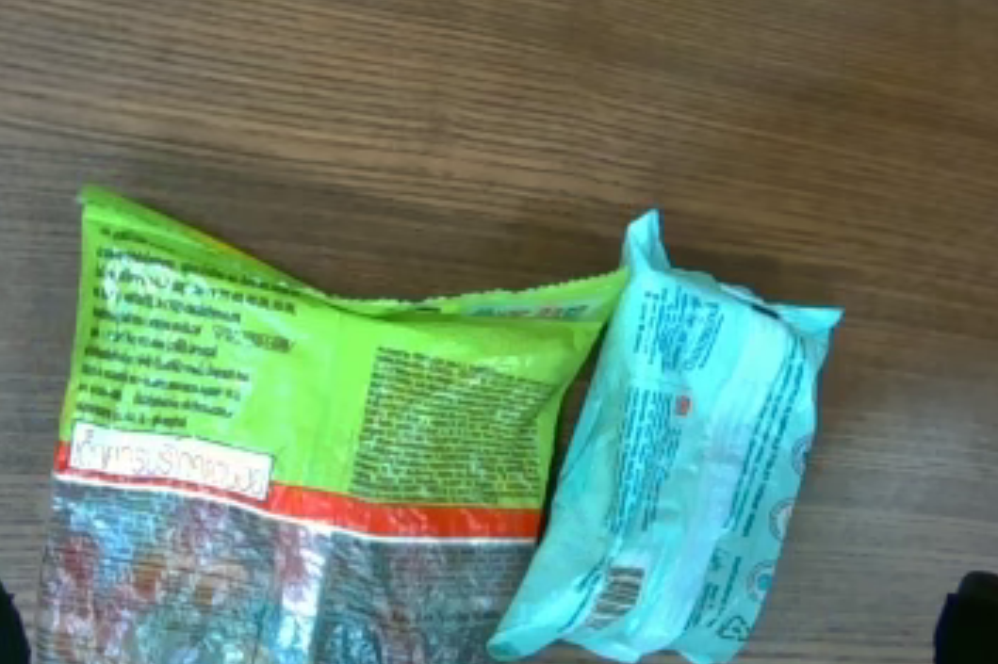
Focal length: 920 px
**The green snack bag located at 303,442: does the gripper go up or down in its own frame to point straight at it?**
down

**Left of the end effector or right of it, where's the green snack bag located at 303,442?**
left

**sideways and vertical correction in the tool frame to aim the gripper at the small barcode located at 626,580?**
1.5 inches right; 4.0 inches down

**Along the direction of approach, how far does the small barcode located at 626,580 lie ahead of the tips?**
4.6 inches

